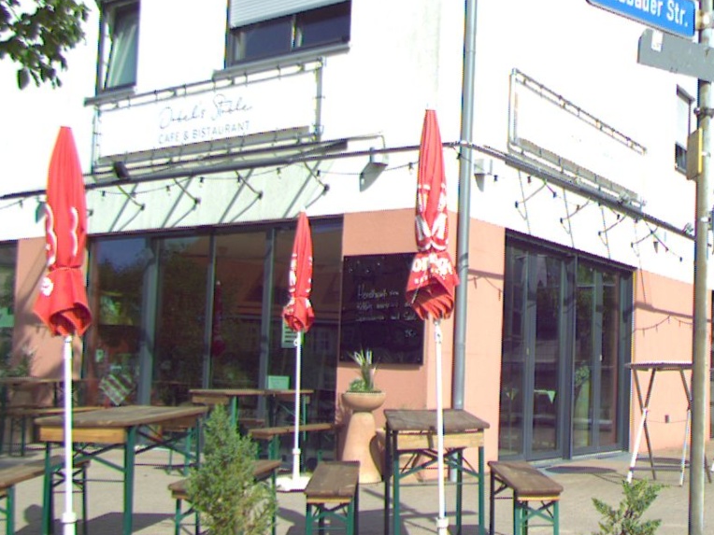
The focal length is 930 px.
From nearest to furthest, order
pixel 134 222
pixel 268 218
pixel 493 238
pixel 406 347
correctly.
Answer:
pixel 406 347, pixel 493 238, pixel 268 218, pixel 134 222

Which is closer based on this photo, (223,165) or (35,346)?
(223,165)

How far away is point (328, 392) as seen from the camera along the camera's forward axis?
385 inches

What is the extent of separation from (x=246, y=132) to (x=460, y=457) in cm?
410

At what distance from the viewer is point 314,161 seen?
9614mm

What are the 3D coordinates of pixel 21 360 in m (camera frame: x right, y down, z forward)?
(-4.14, 1.14, 12.29)

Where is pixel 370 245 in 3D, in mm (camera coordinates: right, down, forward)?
(150, -202, 8989)

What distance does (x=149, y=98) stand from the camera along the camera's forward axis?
449 inches

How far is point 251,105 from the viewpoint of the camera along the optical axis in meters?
10.2

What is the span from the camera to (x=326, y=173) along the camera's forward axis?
9518 mm

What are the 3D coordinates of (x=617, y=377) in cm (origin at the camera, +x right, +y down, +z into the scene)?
(355, 145, 1231)

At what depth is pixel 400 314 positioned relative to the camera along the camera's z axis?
875 centimetres

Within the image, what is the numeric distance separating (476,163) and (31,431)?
649 cm

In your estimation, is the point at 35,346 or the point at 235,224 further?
the point at 35,346

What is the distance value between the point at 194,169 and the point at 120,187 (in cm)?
115

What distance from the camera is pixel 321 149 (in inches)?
377

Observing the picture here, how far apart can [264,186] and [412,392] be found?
2.88 metres

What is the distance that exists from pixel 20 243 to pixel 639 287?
8191mm

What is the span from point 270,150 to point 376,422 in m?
3.04

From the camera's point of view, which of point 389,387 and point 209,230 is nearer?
point 389,387

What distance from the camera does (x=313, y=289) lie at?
8.00 metres

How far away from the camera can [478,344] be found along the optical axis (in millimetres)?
9126

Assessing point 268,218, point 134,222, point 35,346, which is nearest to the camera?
point 268,218
